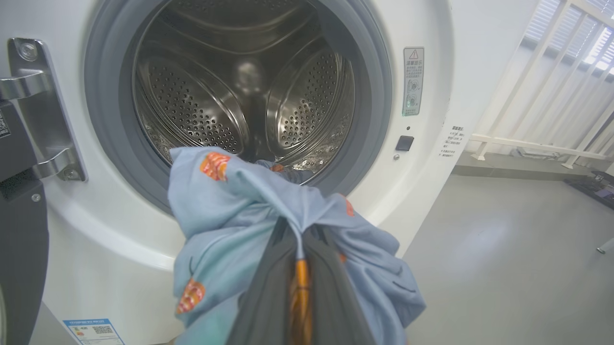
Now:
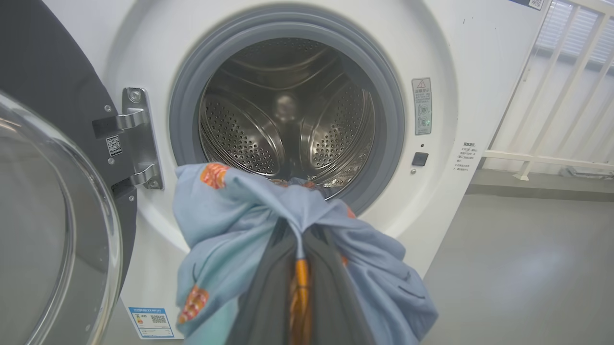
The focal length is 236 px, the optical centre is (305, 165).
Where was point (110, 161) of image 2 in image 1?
out of view
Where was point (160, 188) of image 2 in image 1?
[82, 179]
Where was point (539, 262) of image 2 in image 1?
[493, 237]
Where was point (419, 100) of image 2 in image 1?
[410, 75]
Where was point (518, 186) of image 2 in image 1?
[476, 166]
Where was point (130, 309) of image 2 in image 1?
[65, 322]
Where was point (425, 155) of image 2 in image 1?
[410, 139]
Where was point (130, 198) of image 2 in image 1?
[34, 197]
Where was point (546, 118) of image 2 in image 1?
[505, 101]
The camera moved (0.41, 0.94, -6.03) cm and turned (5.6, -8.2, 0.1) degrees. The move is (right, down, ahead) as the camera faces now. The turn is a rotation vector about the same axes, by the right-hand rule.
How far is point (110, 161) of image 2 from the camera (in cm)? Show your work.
Same point in image 1: out of view, so can't triangulate
Estimated depth ≈ 25.1 cm
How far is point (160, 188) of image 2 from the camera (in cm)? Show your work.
Same point in image 1: (82, 179)
Lens distortion: too large to triangulate
Estimated depth ≈ 33.9 cm
